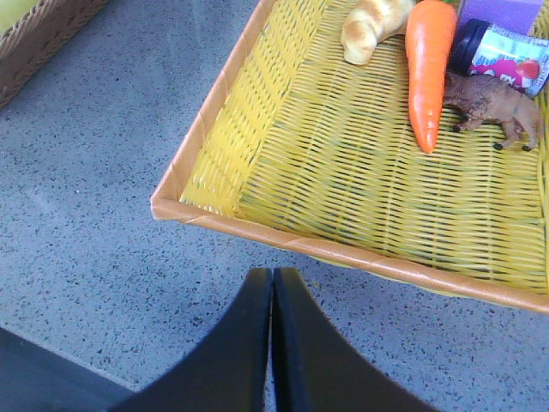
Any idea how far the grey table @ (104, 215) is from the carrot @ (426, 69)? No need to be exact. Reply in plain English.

Straight line: 0.29 m.

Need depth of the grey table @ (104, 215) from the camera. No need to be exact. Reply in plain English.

About 0.33 m.

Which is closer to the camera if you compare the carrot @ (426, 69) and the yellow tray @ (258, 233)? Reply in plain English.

The yellow tray sits closer.

